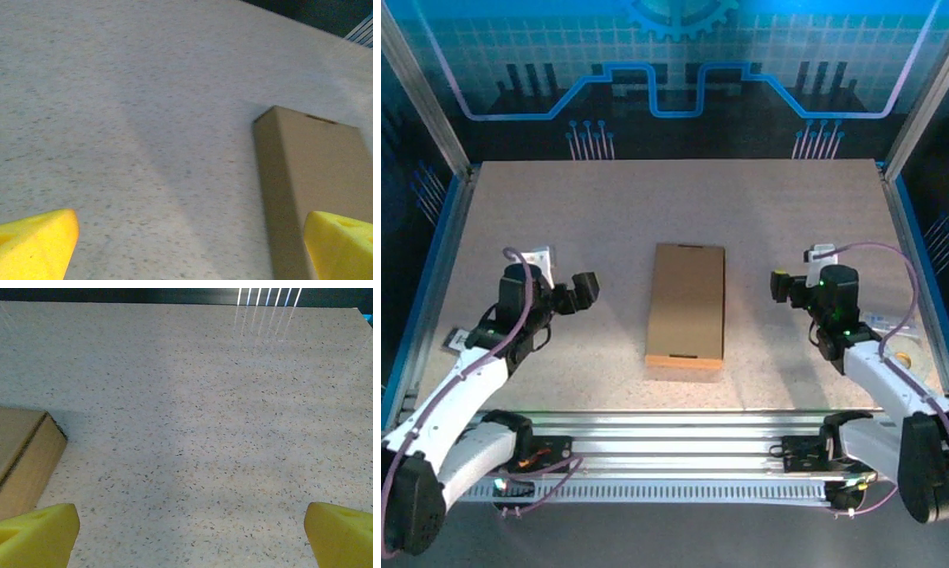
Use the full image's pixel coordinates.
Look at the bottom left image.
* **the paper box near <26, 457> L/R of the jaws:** left
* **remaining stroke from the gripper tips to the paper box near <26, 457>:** 0.101 metres
